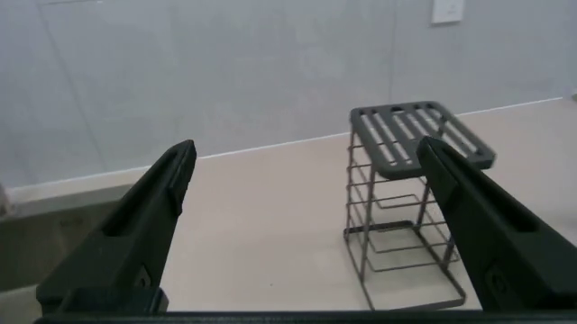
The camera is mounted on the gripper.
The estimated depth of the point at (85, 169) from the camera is 0.744 m.
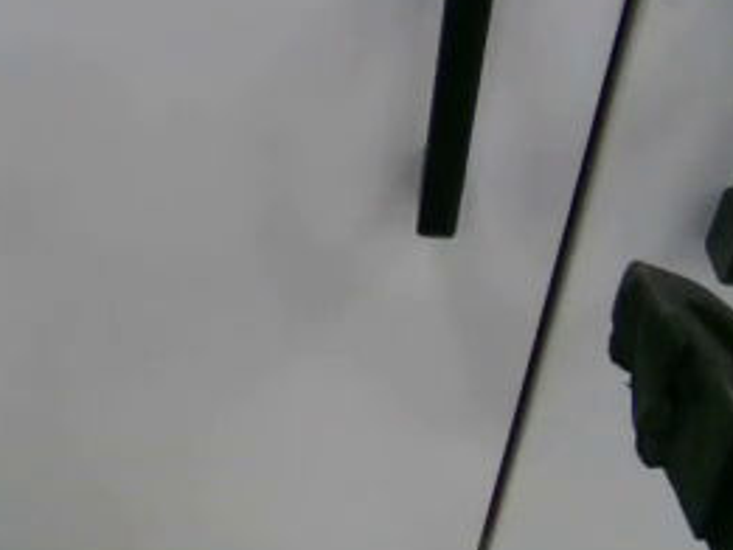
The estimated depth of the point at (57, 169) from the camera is 0.284 m.
